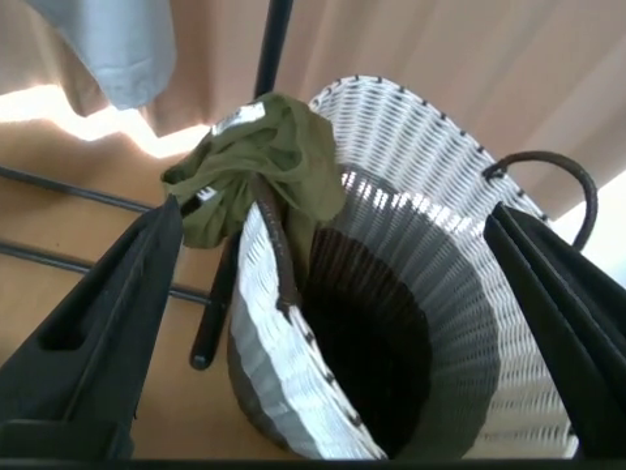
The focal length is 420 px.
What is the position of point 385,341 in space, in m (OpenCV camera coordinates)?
(0.120, 0.176, 0.702)

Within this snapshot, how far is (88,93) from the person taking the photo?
0.867 meters

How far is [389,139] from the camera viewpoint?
60.6cm

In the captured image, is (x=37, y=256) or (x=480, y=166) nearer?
(x=480, y=166)

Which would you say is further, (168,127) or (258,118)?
(168,127)

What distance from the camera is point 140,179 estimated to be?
0.840 meters

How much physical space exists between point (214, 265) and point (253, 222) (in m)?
0.454

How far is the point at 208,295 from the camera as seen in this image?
0.764 meters

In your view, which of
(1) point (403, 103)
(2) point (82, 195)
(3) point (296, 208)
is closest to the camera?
(3) point (296, 208)

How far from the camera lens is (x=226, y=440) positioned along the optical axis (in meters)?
0.670

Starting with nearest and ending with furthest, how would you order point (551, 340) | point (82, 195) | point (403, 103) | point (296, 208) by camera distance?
point (551, 340) < point (296, 208) < point (403, 103) < point (82, 195)

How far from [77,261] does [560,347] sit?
2.549 ft

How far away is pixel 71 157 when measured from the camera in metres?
0.821

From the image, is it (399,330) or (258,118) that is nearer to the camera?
(258,118)

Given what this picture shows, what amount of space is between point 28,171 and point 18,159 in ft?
0.104

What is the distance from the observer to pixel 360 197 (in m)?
0.669

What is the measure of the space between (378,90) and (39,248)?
24.61 inches

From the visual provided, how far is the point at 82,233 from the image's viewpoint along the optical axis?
0.759 m

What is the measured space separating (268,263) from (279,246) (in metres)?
0.021

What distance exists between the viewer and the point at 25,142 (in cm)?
80.8

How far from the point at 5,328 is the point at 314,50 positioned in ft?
2.283

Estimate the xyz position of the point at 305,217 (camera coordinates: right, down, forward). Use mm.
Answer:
(-6, -15, 375)

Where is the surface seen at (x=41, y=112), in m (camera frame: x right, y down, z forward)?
(-0.557, -0.250, 0.851)
